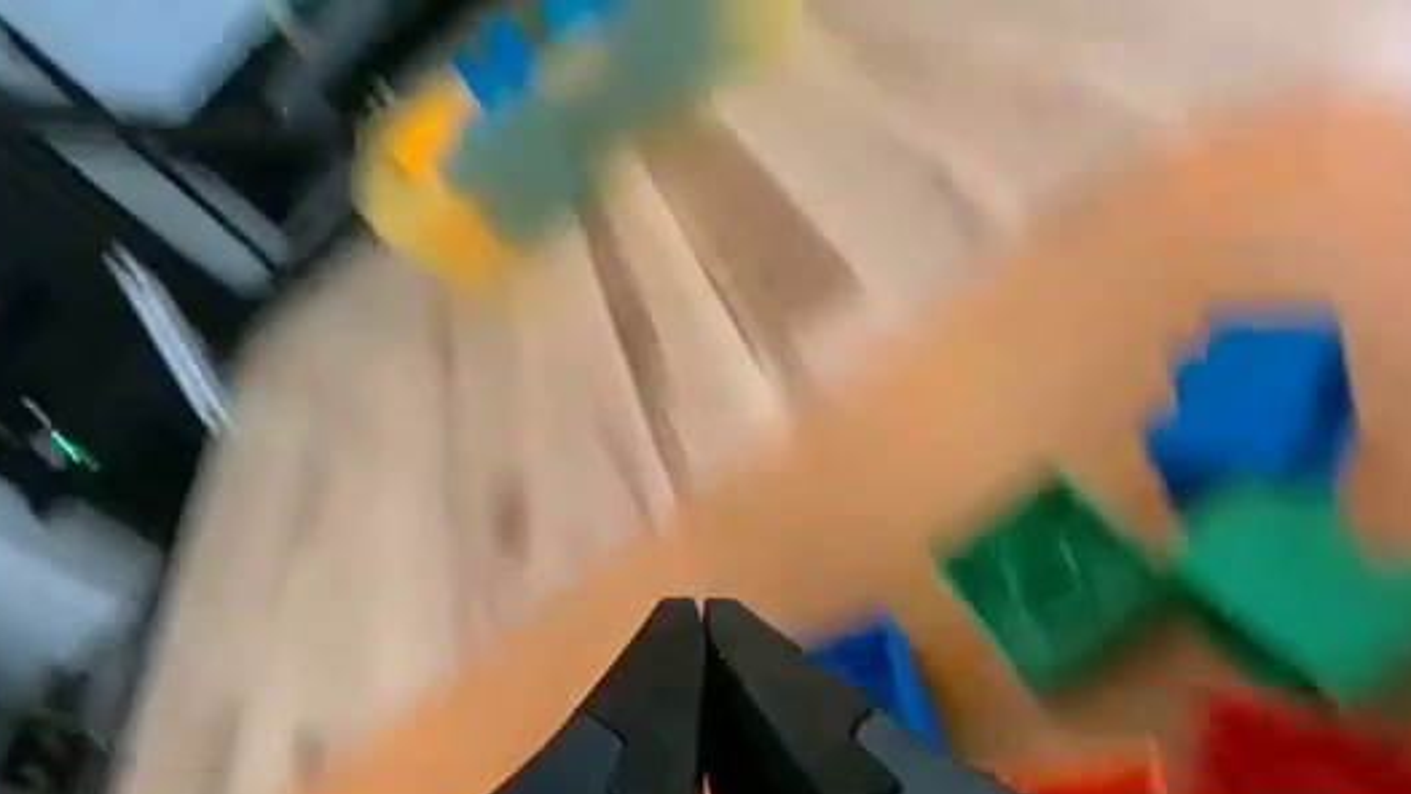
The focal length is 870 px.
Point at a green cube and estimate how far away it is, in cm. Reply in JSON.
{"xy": [1058, 586], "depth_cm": 17.1}
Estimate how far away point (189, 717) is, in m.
0.400
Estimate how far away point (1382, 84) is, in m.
0.207
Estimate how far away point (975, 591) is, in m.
0.179
